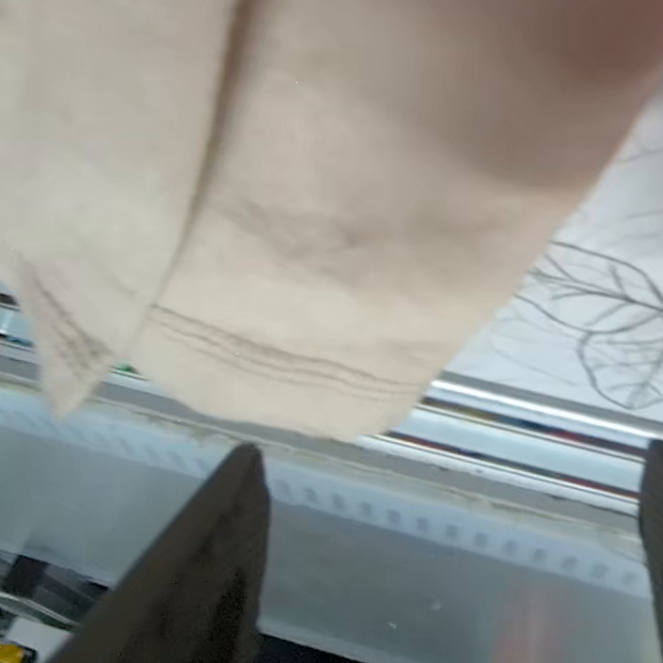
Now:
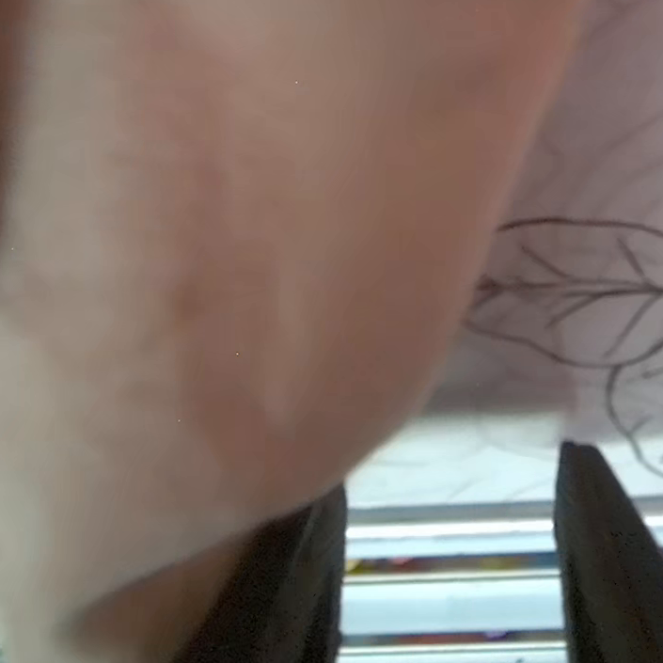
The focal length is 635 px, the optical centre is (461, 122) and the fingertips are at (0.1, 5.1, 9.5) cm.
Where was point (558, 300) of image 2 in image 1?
[561, 287]
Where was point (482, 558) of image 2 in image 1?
[470, 409]
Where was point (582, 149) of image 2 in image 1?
[600, 215]
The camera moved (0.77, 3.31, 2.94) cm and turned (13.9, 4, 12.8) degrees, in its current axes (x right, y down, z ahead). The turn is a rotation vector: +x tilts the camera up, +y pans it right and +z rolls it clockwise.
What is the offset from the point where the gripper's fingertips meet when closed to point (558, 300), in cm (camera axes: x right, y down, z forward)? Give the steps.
Same point in image 1: (561, 287)
Lens distortion: small
Without the rotation = (561, 287) rotated by (-13.9, -4, -12.8) degrees = (578, 437)
Disparity in y = 437 - 300 = 137 px
Pixels from centre = 437 - 122 = 315 px
Depth = (focal length * move down - pixels from centre * move ahead) / disparity = (635 * 3.31 - 315 * 2.94) / 137 = (2101.85 - 926.1) / 137 = 1175.75 / 137 = 8.6 cm
Right of the camera ~ 1.3 cm
Down from the camera ~ 2.2 cm
From the fingertips = (right, down, depth) - fingertips = (1.3, 2.2, 8.6) - (0.1, 5.1, 9.5) = (1.2, -2.9, -0.9) cm
Between the fingers? no
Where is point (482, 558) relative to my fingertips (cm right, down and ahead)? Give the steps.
Same point in image 1: (470, 409)
Lens distortion: small
Without the rotation = (470, 409) rotated by (-13.9, -4, -12.8) degrees = (516, 614)
Disparity in y = 614 - 558 = 56 px
Pixels from centre = 614 - 122 = 492 px
Depth = (focal length * move down - pixels from centre * move ahead) / disparity = (635 * 3.31 - 492 * 2.94) / 56 = (2101.85 - 1446.48) / 56 = 655.37 / 56 = 11.7 cm
Right of the camera ~ 0.4 cm
Down from the camera ~ 7.5 cm
From the fingertips = (right, down, depth) - fingertips = (0.4, 7.5, 11.7) - (0.1, 5.1, 9.5) = (0.3, 2.4, 2.2) cm
Between the fingers? no
